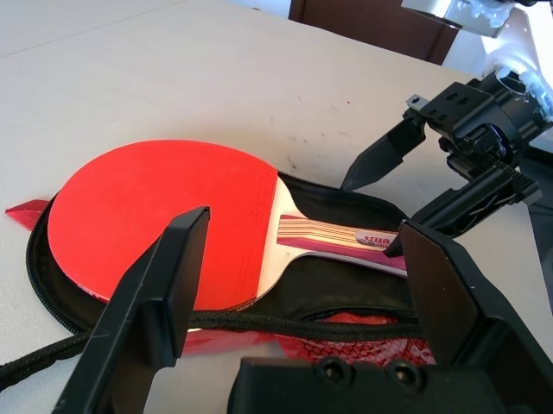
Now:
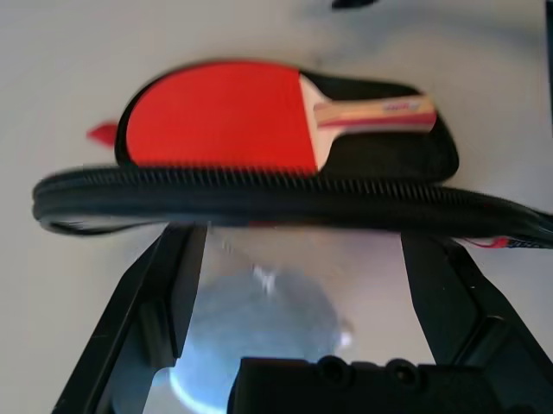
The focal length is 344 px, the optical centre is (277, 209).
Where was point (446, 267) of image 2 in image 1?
on the gripper
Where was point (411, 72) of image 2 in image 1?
[386, 198]
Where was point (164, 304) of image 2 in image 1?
on the gripper
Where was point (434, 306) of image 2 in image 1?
on the gripper
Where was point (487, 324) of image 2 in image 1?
on the gripper
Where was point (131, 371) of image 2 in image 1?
on the gripper
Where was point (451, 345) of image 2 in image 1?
on the gripper
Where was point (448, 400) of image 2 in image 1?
on the gripper
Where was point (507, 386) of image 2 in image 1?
on the gripper
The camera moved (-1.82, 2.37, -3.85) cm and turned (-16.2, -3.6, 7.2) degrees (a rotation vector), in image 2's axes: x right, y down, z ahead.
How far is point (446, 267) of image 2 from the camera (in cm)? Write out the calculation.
Same point in image 1: it moves with the camera, so can't triangulate
Depth ~ 9.4 cm
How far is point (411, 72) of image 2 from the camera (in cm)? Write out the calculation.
Same point in image 1: (386, 198)
Lens distortion: small
With the camera's turn undone = (386, 198) rotated by (16.2, 3.6, -7.2) degrees = (409, 79)
Disparity in y = 79 - 72 = 7 px, too small to triangulate
Depth ~ 33.5 cm
